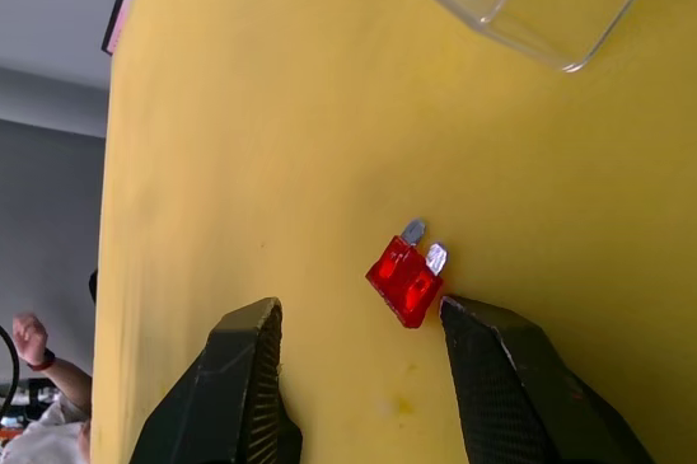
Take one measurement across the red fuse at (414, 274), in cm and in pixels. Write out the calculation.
Actual size ≈ 1.7 cm
Endpoints: (384, 299), (445, 250)
Size in the image = √((445 − 384)² + (299 − 250)²) = 78 px
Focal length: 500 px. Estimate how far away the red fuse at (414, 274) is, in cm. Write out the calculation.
Distance = focal length × actual size ÷ size in the image = 500 × 1.7 ÷ 78 = 10.9 cm
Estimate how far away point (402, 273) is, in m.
0.11
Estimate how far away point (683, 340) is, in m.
0.07
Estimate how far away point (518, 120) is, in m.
0.09
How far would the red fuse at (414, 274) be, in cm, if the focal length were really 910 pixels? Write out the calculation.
Distance = focal length × actual size ÷ size in the image = 910 × 1.7 ÷ 78 = 19.8 cm
